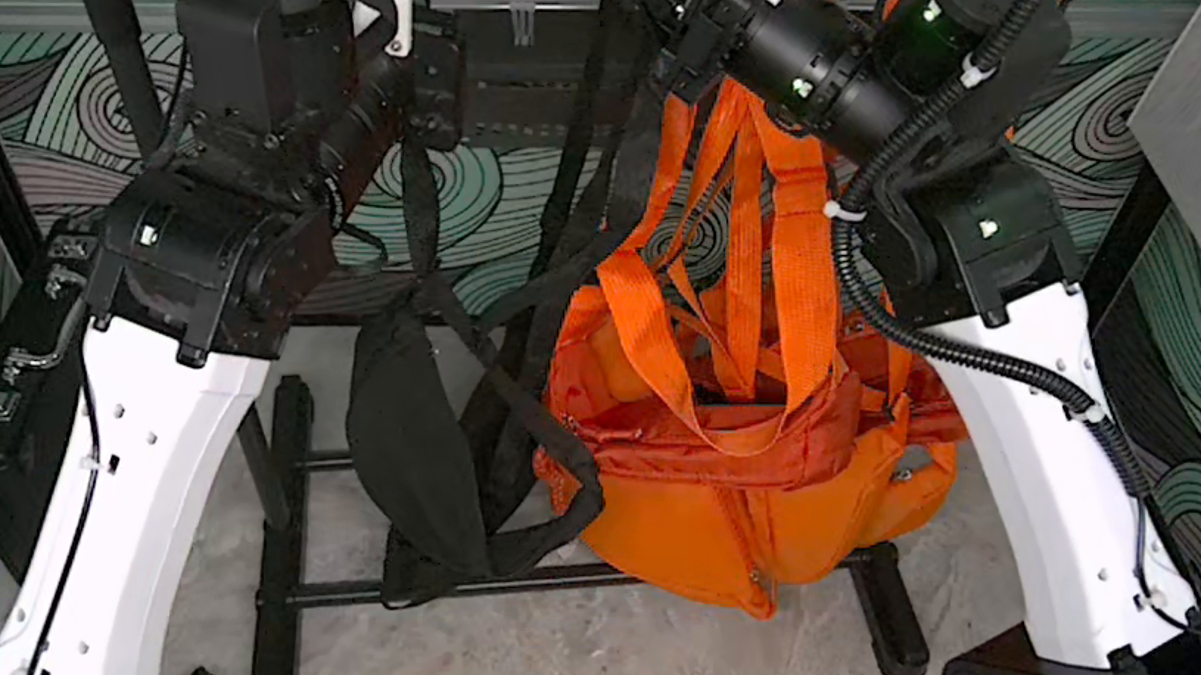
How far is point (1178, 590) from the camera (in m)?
0.512
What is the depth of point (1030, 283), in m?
0.494
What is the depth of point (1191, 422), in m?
1.088
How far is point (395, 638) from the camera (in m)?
0.986
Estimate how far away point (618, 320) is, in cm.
76.5
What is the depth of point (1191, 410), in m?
1.091
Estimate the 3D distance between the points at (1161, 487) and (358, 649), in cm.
85.5
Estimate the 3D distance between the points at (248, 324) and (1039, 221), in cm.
36.2
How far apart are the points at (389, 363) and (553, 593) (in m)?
0.335
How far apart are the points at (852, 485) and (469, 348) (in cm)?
33.2
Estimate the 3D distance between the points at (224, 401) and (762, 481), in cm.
41.5
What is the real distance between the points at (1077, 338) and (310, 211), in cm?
36.1
